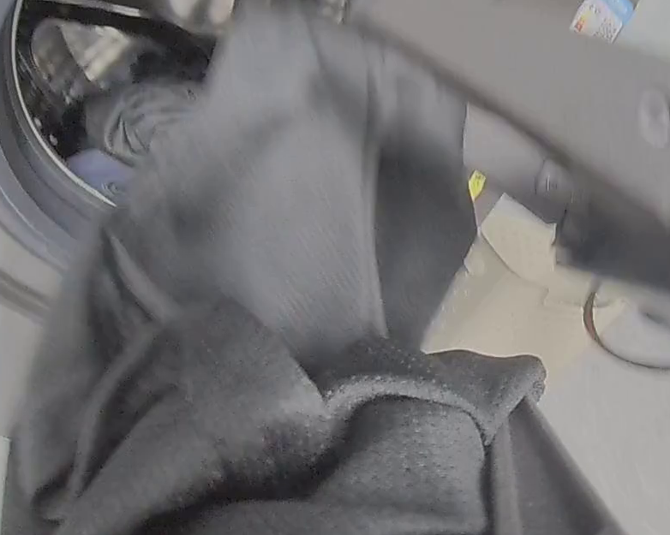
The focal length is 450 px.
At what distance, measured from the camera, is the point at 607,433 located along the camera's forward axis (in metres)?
0.97

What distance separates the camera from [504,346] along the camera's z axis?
0.73 metres

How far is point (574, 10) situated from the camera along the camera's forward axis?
0.28m

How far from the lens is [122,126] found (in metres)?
0.44

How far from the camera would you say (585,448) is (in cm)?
90.8

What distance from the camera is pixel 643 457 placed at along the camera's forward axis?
0.95 meters

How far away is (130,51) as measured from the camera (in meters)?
0.51

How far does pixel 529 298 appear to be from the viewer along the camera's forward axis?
0.66 meters
